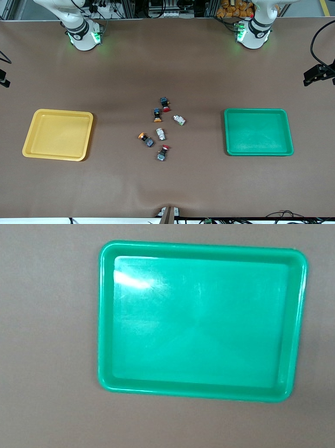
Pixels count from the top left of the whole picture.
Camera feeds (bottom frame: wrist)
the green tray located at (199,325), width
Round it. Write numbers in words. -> thirty-four centimetres
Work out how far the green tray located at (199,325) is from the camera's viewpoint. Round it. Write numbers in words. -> fifty-eight centimetres
